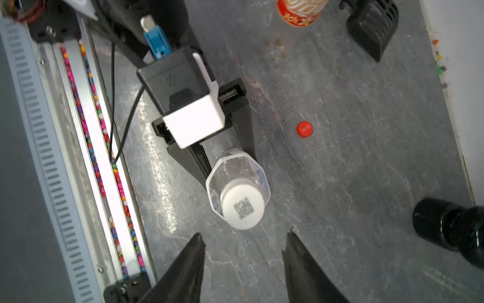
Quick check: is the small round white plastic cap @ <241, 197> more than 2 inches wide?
No

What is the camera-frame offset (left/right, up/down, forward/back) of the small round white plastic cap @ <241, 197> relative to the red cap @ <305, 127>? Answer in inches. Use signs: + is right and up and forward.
[-4.9, -2.6, -8.7]

